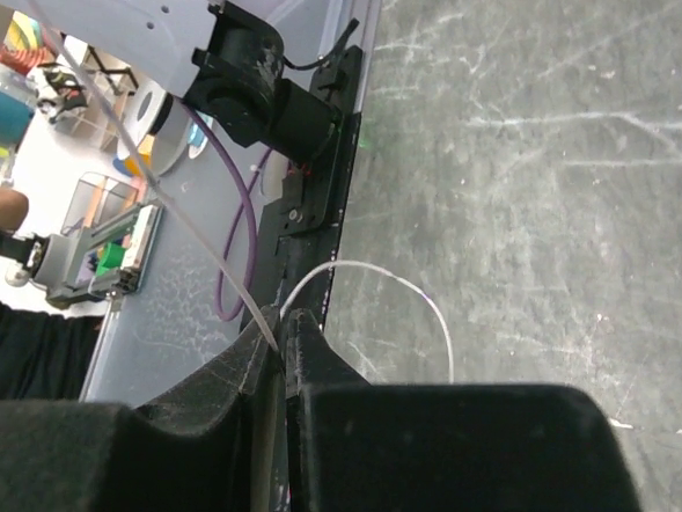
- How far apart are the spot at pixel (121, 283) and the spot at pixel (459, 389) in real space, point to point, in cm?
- 82.0 cm
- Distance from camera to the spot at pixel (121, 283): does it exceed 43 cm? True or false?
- True
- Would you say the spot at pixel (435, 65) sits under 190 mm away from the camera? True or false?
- False
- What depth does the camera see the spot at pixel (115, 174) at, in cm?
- 253.8 cm
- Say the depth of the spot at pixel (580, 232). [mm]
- 276 mm
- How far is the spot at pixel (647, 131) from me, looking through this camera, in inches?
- 10.6 in
